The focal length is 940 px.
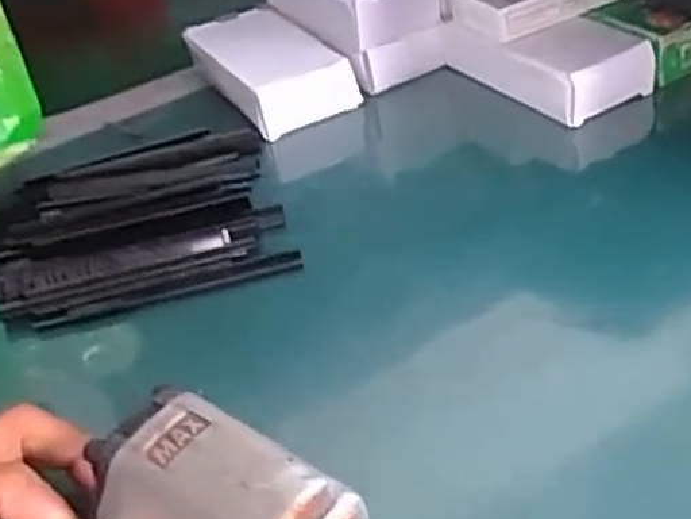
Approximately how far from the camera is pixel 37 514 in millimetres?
312

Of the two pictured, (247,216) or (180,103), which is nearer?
(247,216)

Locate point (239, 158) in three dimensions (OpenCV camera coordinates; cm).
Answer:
(-6.0, -5.8, 54.8)

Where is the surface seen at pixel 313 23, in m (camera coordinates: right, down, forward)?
(-0.020, -0.153, 0.618)

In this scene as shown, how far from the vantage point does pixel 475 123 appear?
0.59 meters

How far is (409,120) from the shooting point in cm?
61.1

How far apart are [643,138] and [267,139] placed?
22.7cm

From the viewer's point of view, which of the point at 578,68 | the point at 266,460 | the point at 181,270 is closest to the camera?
the point at 266,460

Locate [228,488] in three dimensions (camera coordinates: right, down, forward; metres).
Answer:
(-0.037, 0.072, 0.297)

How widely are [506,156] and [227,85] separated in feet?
0.59

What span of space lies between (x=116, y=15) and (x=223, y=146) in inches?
51.09

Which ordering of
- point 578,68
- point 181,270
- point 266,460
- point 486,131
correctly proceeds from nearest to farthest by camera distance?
point 266,460, point 181,270, point 578,68, point 486,131

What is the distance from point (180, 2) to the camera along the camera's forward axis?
1707 mm

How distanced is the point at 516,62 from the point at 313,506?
342mm

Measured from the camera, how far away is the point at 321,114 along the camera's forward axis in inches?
23.62

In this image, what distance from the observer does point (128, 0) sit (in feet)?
5.65

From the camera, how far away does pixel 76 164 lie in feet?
1.90

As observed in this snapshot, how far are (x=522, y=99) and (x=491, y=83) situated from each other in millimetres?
32

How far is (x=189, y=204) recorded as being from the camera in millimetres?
512

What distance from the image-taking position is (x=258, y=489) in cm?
29.4

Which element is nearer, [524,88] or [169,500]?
[169,500]

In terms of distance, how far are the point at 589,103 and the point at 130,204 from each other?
0.26 metres

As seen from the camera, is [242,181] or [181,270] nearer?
[181,270]
